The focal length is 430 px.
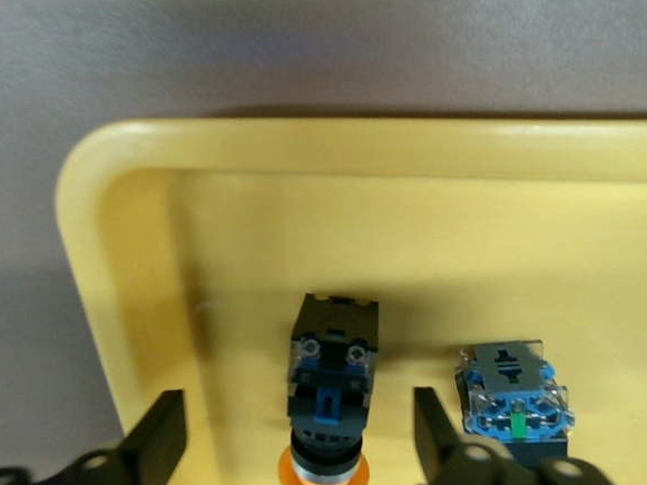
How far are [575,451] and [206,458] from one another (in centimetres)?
17.7

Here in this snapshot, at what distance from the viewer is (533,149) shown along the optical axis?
11.3 centimetres

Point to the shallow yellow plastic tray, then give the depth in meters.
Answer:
(137, 264), 0.161 meters

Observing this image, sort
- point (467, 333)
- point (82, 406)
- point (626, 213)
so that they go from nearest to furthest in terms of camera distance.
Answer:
1. point (626, 213)
2. point (467, 333)
3. point (82, 406)

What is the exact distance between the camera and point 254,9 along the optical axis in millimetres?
131

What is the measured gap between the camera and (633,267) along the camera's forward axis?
150 millimetres

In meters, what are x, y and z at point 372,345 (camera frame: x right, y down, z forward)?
(0.017, 0.035, 0.148)

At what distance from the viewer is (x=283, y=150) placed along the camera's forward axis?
121 mm

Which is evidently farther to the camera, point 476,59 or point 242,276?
point 242,276

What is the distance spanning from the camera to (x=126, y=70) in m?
0.14

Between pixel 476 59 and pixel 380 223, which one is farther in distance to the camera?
pixel 380 223

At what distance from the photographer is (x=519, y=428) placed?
0.485 ft

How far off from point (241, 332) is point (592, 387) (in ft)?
0.49

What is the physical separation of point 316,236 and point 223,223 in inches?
1.44

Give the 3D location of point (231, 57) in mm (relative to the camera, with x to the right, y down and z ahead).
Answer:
(-30, -60, 138)

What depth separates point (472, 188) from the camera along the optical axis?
0.481 feet

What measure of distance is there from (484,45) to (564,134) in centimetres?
3.7

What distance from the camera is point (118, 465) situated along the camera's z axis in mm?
106
